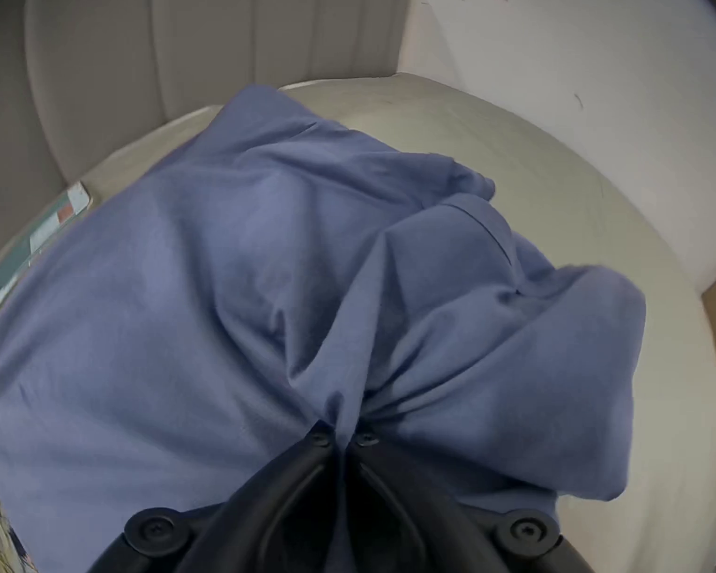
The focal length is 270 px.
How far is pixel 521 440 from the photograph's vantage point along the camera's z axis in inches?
3.77

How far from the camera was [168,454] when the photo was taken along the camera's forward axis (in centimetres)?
7.6

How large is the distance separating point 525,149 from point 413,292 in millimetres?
436

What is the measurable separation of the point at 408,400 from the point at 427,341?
1.09 inches

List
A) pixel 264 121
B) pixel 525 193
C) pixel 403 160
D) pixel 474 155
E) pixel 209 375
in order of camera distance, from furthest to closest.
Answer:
1. pixel 474 155
2. pixel 525 193
3. pixel 264 121
4. pixel 403 160
5. pixel 209 375

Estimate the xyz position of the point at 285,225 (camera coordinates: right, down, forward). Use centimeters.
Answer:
(-3.8, -3.3, 13.6)

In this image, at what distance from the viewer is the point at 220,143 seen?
0.186m

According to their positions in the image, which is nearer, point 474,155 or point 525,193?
point 525,193

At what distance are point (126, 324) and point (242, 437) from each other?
0.276ft

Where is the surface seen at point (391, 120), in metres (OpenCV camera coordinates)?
(0.045, -0.216, 0.304)

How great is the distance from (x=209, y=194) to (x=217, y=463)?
0.503ft

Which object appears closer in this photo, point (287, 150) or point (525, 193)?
point (287, 150)

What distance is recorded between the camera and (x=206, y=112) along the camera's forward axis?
0.286 meters

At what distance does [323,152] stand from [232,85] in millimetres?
305

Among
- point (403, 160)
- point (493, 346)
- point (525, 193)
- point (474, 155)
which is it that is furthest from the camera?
point (474, 155)

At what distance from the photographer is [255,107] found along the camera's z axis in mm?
209

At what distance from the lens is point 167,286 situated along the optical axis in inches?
4.33

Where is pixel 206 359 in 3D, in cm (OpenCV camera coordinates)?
(-6.4, 3.0, 9.8)

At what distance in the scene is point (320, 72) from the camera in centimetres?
44.6

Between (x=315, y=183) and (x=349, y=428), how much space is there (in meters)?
0.143

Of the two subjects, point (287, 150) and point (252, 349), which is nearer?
point (252, 349)

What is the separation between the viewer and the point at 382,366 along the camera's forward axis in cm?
10.9

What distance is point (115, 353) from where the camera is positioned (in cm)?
9.0
